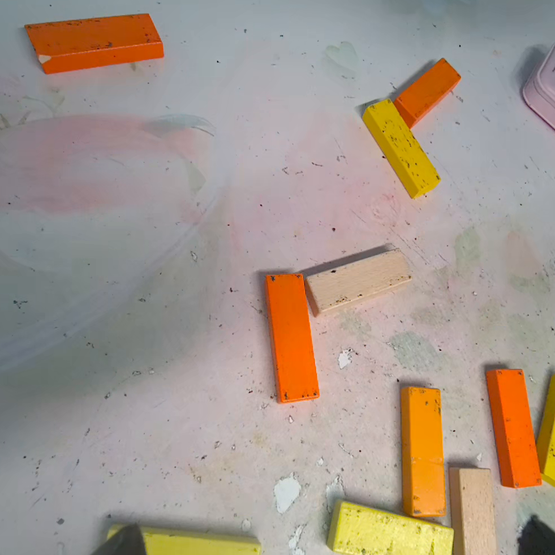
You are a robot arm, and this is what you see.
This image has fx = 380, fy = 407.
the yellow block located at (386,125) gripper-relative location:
1.9 inches to the right, 2.8 inches up, 12.6 inches forward
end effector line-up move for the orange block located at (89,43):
7.2 inches to the left, 5.0 inches up
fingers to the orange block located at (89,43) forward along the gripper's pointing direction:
10.9 inches
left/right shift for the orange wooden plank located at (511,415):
5.8 inches to the right
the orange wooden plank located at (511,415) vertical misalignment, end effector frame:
5.0 inches down
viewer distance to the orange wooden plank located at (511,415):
12.4 inches
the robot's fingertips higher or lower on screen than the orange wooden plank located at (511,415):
lower
